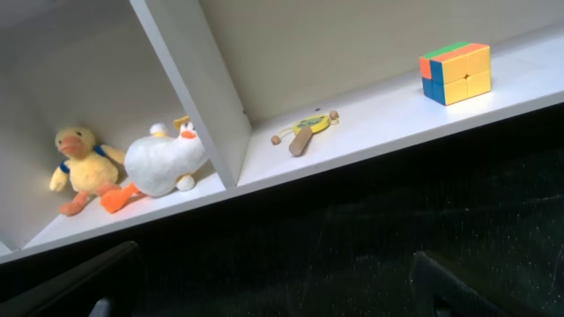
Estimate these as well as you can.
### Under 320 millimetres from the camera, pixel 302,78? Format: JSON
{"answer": false}

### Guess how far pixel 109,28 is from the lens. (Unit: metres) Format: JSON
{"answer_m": 0.396}

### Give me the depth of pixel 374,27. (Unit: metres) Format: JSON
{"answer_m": 0.429}

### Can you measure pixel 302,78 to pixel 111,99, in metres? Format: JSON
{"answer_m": 0.298}

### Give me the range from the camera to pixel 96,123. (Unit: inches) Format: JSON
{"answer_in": 17.9}

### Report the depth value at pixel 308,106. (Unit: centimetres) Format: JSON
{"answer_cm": 48.2}

